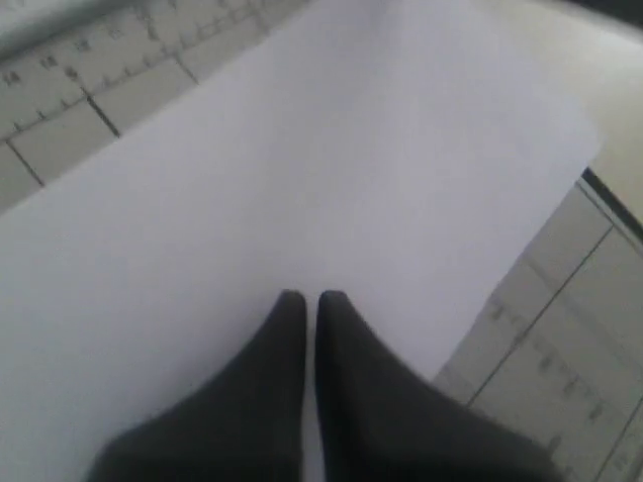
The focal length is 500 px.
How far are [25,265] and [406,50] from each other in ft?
0.46

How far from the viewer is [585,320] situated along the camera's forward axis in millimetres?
163

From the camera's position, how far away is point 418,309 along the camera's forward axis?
148 mm

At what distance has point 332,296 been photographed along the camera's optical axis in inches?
4.58

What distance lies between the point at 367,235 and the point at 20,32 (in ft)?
0.37

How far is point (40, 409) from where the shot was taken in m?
0.11

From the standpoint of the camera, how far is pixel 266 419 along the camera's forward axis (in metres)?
0.07

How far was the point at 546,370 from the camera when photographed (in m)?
0.15

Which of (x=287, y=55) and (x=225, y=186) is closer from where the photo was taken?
(x=225, y=186)

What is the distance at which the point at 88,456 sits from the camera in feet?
0.38

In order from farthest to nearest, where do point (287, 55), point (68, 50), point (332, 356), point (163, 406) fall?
point (287, 55) > point (68, 50) > point (163, 406) > point (332, 356)

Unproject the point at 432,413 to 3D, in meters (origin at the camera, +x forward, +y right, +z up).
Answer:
(0.069, 0.015, -0.023)

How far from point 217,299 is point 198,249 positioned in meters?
0.01

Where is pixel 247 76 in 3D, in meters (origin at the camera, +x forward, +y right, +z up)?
(0.158, -0.024, 0.053)

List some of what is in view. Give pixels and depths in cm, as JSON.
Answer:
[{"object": "paper", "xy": [302, 180], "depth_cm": 15.1}]

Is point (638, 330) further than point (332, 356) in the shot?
Yes

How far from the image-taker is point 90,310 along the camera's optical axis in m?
0.12

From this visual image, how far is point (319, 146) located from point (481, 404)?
90 millimetres
